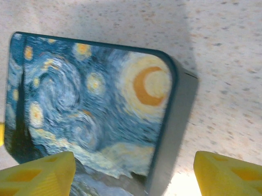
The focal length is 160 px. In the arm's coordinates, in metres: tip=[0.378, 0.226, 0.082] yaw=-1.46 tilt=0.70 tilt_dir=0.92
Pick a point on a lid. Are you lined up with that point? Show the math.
Lid: pixel (90, 94)
Spot straight below the gripper: (134, 158)
Gap right in the picture ≈ -0.029 m
Gap up in the picture ≈ 0.038 m
Picture right, in the arm's axes = (cos(yaw), sin(yaw)) = (cos(-1.46), sin(-1.46)) = (0.111, -0.994)
Picture up, in the arm's axes = (-sin(yaw), cos(yaw)) = (0.994, 0.111)
Move = gap right * picture right + gap up * picture up = -0.029 * (0.111, -0.994) + 0.038 * (0.994, 0.111) = (0.035, 0.033) m
New position = tip + move = (0.378, 0.226) + (0.035, 0.033) = (0.413, 0.259) m
Distance to move = sqrt(0.035^2 + 0.033^2) = 0.048 m
Lined up (within 0.02 m)? 0.048 >= 0.02, so no
